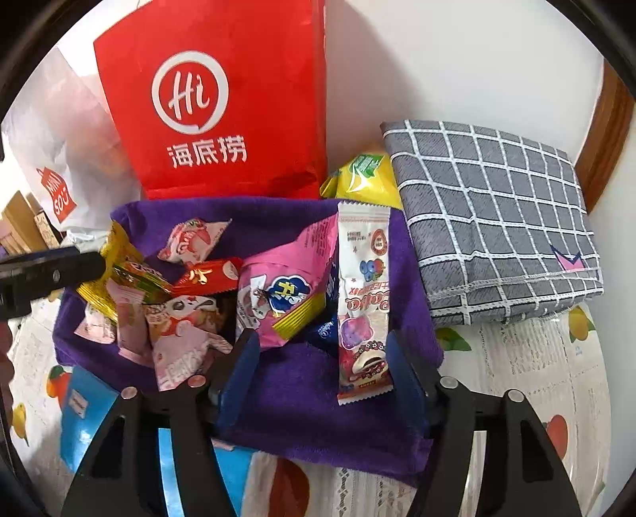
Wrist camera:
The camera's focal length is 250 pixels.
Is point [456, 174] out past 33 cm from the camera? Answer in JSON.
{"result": false}

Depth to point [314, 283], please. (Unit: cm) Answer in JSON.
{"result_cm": 14.0}

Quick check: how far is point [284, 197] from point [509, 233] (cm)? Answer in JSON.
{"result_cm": 23.8}

